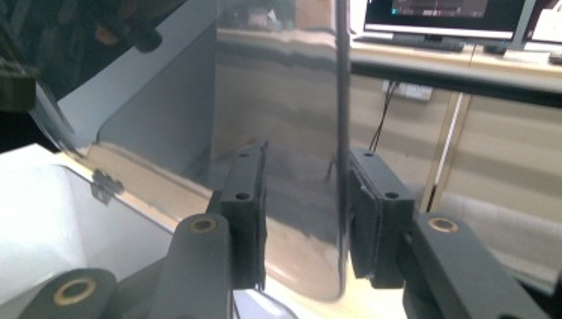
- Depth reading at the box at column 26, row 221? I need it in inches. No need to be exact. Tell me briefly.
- About 9 in.
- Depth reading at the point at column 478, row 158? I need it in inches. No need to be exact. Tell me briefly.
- About 46 in.
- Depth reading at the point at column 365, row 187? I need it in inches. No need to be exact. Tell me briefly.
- About 3 in.
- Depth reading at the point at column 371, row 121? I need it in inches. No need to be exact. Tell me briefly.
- About 51 in.
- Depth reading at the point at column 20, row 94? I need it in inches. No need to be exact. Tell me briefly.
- About 8 in.
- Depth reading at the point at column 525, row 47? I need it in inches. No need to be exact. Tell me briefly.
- About 48 in.
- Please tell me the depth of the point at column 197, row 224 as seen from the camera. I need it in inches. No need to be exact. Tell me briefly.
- About 3 in.
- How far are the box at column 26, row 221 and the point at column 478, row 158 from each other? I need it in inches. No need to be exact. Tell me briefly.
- Roughly 51 in in a straight line.
